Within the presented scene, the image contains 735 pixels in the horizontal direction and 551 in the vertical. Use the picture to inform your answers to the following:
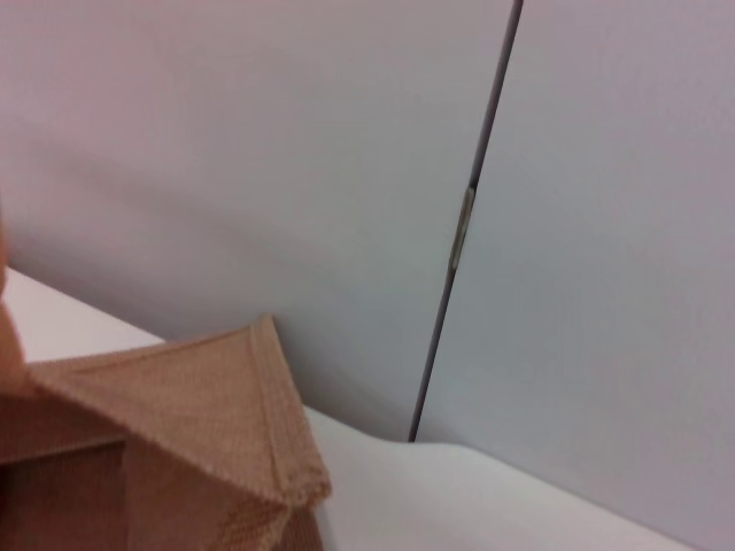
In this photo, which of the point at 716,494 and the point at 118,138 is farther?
the point at 118,138

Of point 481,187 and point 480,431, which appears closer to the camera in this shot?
point 481,187

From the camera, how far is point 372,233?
14.21 inches

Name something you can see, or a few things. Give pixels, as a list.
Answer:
- bag (208,414)

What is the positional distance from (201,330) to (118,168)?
0.116 meters

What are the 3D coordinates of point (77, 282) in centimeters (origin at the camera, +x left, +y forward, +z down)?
(21.5, 50.5, 0.4)

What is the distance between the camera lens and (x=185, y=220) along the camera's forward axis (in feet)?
1.394

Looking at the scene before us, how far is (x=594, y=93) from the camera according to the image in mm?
277

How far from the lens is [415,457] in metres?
0.387

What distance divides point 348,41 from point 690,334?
0.200m

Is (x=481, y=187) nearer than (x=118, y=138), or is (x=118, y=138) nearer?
(x=481, y=187)

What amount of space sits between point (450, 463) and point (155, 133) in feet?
0.824

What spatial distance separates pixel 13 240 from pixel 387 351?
0.309 metres

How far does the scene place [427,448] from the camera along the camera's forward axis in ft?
1.291

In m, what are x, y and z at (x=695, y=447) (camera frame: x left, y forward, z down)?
(-0.151, 0.332, 0.080)

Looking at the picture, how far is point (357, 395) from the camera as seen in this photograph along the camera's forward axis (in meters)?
0.425

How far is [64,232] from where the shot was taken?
0.487 metres

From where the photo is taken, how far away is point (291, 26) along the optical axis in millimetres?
328
